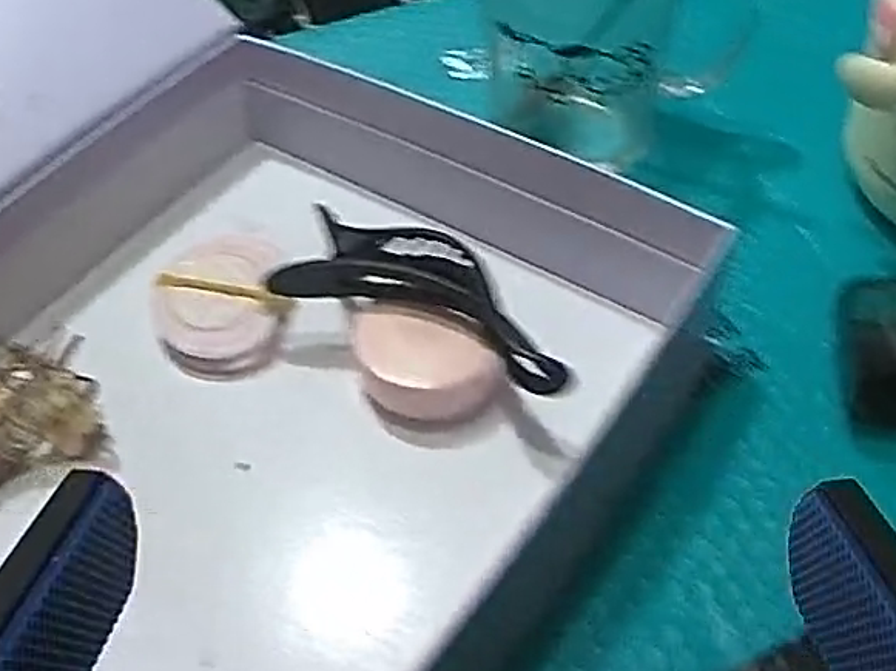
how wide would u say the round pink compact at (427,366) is 4.6 cm
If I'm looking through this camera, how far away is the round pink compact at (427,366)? 29.8 cm
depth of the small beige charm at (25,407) 28.7 cm
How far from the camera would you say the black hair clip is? 31.3 cm
